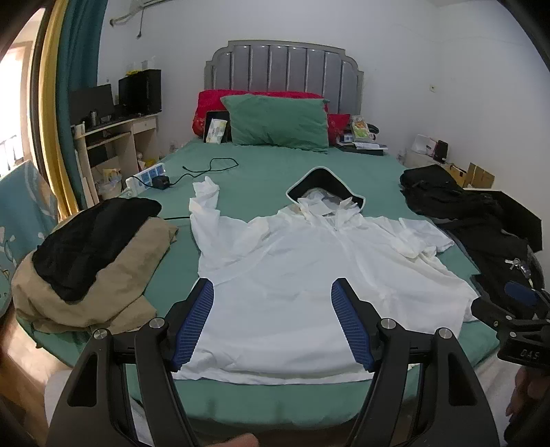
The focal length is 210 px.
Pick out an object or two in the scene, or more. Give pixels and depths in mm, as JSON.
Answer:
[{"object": "white zip-up hooded jacket", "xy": [309, 271], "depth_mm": 389}, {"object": "green bed", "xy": [260, 171], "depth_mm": 855}]

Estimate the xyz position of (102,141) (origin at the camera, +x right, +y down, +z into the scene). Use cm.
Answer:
(-126.3, -62.0, 109.7)

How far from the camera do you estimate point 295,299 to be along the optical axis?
0.33 meters

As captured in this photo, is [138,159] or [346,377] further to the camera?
[138,159]

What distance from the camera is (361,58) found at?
143.1 centimetres

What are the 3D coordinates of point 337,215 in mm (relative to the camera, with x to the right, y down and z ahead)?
(175, -26, 554)

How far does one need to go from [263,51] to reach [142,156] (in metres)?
1.50

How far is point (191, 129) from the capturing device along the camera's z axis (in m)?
1.80

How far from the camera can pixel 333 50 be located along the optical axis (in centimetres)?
136.9

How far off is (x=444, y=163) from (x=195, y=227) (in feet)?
8.06

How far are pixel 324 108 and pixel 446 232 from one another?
1.09 meters

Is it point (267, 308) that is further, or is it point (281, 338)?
point (267, 308)

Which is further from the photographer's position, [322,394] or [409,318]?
[409,318]

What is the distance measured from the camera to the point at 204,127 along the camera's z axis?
133.9 centimetres

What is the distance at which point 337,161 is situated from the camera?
105.9 centimetres

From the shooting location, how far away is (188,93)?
62.83 inches

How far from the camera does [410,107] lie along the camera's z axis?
1.68 m

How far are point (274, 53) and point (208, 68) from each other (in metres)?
0.60
